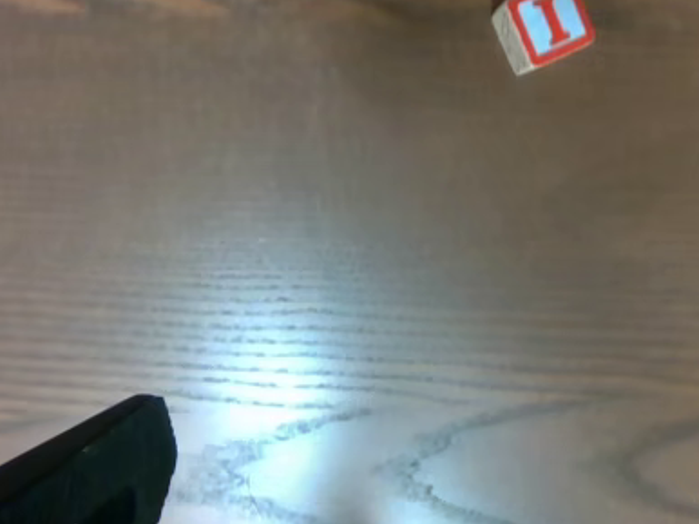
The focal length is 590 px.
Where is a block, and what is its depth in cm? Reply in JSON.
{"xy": [544, 26], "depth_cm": 23.8}
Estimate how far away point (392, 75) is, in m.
0.265
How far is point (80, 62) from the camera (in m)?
0.251
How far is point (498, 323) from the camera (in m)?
0.284
